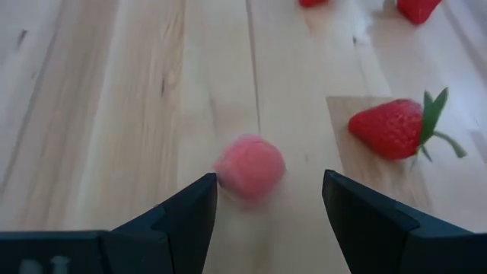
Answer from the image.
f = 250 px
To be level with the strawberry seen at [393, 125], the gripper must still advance 2 cm.
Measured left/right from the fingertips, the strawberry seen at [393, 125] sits 6 cm right.
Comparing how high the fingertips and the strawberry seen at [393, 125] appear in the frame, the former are lower.
